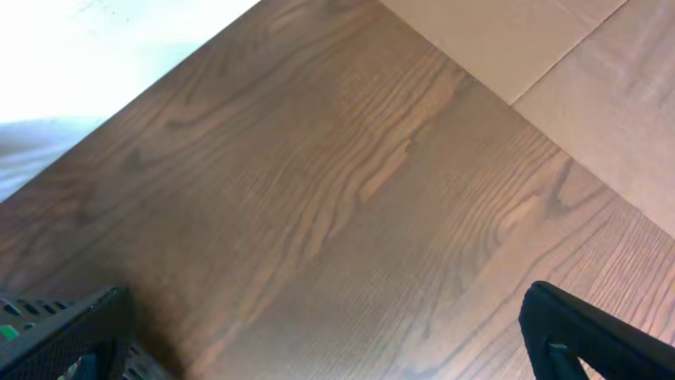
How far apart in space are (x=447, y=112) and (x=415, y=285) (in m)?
0.27

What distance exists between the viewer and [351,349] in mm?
436

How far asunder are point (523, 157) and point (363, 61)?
28.8 cm

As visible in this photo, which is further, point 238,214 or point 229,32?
point 229,32

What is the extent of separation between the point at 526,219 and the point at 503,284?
10.2 centimetres

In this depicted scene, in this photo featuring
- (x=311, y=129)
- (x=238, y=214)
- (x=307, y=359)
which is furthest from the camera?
(x=311, y=129)

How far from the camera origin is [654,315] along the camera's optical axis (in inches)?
18.44

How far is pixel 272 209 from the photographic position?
1.562 feet

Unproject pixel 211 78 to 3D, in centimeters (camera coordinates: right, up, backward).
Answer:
(-18.8, 16.8, -52.3)

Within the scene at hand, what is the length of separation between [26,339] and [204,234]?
41.8 centimetres

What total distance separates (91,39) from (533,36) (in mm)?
541

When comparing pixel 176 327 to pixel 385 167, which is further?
pixel 385 167

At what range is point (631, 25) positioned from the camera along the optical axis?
0.36 metres

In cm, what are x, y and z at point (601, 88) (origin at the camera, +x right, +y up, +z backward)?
(33.2, 12.5, -42.0)

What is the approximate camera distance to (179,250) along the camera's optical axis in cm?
45.6

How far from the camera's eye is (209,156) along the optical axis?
491mm

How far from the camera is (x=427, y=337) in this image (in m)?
0.45

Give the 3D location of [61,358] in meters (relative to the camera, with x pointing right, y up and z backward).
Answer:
(-0.054, -0.034, -0.068)

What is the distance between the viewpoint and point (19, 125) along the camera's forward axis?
405 mm

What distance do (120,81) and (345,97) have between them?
317 mm

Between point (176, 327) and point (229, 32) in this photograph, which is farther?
point (229, 32)

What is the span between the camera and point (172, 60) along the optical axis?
1.677 feet

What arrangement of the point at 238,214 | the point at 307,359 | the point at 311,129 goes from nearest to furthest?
the point at 307,359 → the point at 238,214 → the point at 311,129
